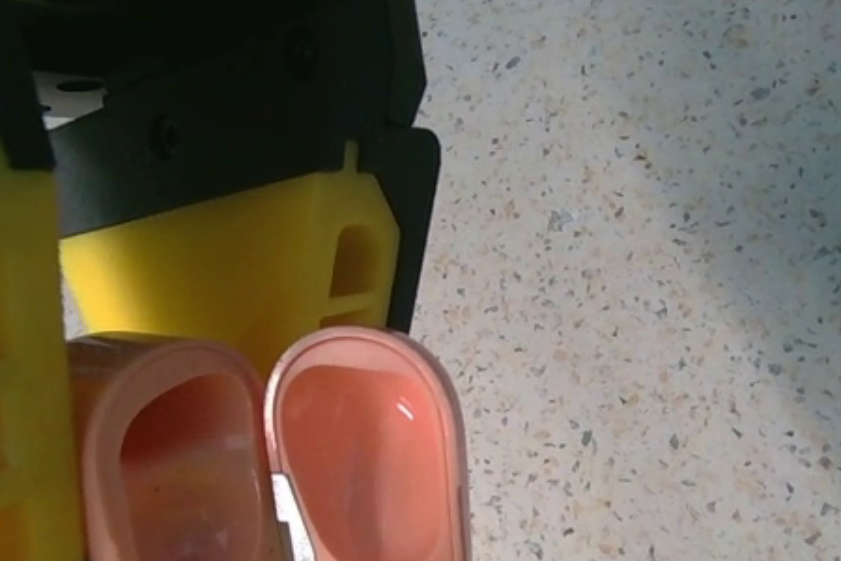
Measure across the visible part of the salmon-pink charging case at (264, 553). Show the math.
Real span ≈ 4.0 cm
Endpoints: (91, 559), (468, 548)
Span in pixels = √((468 − 91)² + (559 − 548)²) = 377 px
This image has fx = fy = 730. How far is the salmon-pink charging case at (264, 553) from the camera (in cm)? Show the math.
Depth = focal length × real span / span in pixels = 730 × 4.0 / 377 = 7.7 cm
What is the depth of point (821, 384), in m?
0.204
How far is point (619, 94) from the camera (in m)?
0.241
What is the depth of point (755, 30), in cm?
22.6
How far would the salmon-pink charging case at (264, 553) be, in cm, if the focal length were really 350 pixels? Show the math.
Depth = focal length × real span / span in pixels = 350 × 4.0 / 377 = 3.7 cm
